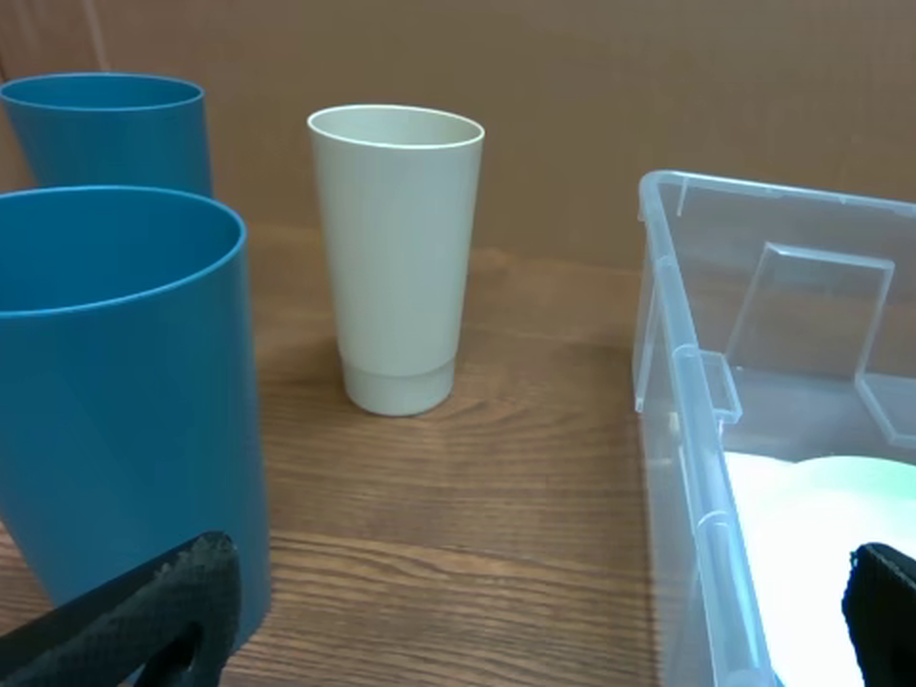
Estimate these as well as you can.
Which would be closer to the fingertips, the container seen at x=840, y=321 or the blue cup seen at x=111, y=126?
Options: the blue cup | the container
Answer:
the blue cup
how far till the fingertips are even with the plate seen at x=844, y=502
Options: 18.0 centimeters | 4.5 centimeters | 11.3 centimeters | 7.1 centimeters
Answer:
18.0 centimeters
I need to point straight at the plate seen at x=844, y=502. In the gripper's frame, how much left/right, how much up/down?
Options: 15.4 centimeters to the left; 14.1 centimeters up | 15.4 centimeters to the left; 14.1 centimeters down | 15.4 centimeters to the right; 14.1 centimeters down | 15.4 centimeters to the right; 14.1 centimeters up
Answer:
15.4 centimeters to the right; 14.1 centimeters down
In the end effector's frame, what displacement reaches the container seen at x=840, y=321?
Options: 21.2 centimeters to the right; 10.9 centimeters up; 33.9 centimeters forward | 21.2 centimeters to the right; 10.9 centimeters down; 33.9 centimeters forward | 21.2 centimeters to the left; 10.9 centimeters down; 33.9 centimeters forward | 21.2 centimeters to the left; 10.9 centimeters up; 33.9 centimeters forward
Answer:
21.2 centimeters to the right; 10.9 centimeters down; 33.9 centimeters forward
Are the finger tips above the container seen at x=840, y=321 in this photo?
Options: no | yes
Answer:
no
